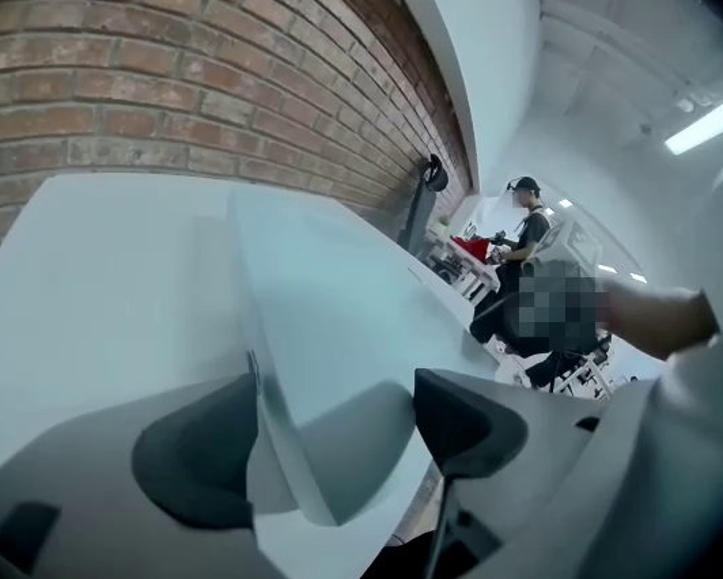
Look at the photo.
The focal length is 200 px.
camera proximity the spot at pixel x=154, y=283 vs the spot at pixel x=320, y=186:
The spot at pixel x=154, y=283.
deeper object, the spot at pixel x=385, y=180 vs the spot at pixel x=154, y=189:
The spot at pixel x=385, y=180.
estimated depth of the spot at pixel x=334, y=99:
429 millimeters.
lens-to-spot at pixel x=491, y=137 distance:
1154 millimeters.
